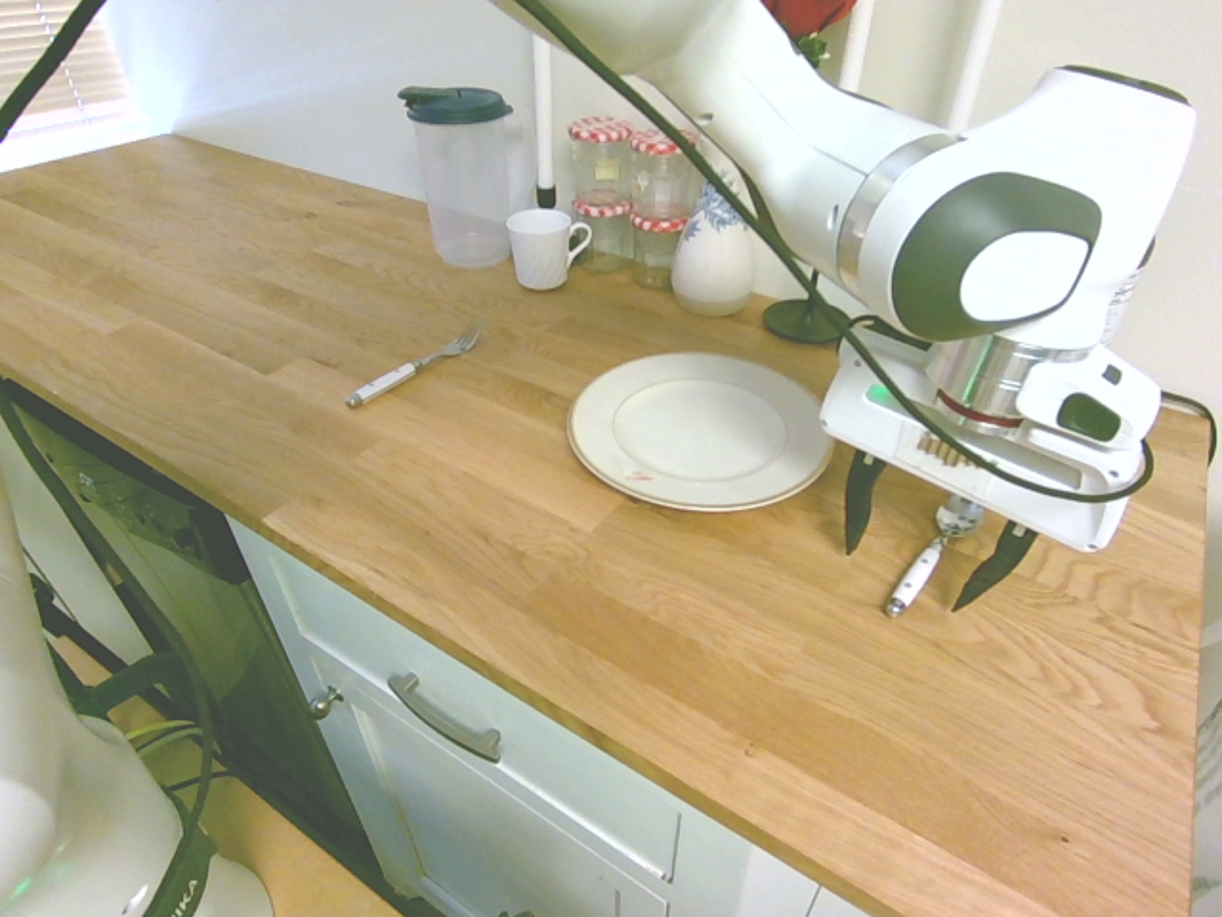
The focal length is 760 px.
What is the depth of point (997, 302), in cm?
35.9
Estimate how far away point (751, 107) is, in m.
0.39
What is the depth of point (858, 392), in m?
0.52
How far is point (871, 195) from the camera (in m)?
0.37
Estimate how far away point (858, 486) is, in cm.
56.1
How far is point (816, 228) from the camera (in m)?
0.41
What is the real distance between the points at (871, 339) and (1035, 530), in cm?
16.1
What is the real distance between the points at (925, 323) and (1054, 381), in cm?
10.9
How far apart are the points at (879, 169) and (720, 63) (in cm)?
9.3
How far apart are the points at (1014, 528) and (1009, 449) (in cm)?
5.8
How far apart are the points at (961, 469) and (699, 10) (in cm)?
35.1
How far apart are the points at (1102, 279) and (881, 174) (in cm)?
13.3
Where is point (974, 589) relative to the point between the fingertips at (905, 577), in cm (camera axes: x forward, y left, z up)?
-4.7, -3.0, -0.1
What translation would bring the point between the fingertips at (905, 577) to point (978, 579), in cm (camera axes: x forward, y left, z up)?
-5.2, -3.0, 0.7
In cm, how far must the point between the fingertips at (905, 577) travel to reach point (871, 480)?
8.8
